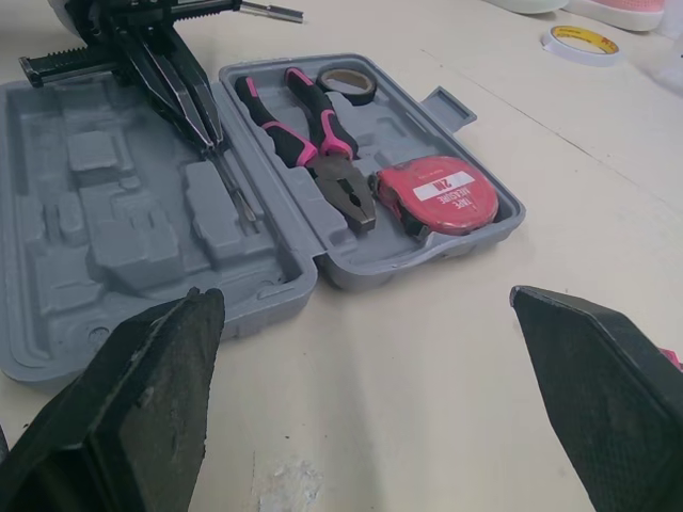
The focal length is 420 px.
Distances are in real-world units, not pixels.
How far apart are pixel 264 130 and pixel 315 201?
0.07 metres

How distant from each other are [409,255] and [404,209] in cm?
3.4

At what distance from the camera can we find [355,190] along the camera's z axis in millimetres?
236

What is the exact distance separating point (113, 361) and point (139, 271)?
5.32 inches

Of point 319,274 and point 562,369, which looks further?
point 319,274

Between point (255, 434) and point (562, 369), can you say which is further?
point (255, 434)

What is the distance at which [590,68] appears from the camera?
0.46m

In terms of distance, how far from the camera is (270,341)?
0.617 ft

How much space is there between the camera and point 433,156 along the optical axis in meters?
0.26

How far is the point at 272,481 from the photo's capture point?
0.504 ft

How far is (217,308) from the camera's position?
98mm

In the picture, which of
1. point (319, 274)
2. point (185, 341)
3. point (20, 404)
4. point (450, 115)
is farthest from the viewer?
point (450, 115)

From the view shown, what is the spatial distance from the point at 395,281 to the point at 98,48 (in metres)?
0.21

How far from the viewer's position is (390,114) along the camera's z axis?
1.005ft

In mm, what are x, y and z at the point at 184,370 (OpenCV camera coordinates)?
(-27, 20, 72)

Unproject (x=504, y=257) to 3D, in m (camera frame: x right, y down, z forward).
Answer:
(0.094, 0.002, 0.244)

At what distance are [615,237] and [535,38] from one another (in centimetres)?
33.7

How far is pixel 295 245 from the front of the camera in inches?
7.91

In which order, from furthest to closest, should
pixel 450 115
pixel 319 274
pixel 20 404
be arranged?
pixel 450 115 → pixel 319 274 → pixel 20 404

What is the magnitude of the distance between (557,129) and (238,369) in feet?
1.08

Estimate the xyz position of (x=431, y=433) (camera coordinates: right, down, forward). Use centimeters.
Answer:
(3.7, 7.4, 17.3)

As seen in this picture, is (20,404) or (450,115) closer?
(20,404)

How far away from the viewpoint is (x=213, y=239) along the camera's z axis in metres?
0.20
